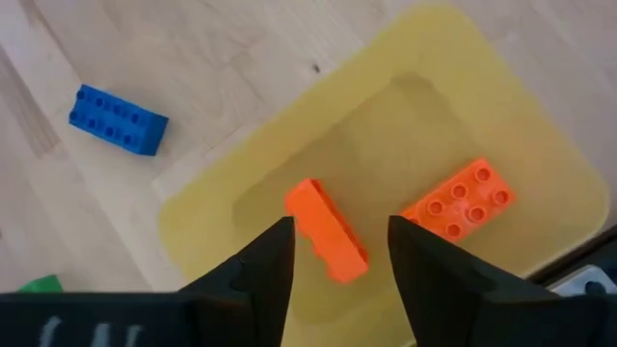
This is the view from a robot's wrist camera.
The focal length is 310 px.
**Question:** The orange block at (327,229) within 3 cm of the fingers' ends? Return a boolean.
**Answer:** False

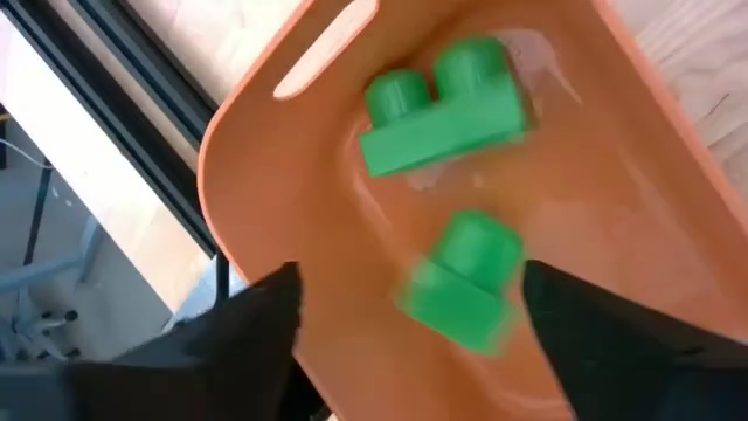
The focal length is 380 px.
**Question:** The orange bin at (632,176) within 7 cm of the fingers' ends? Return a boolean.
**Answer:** False

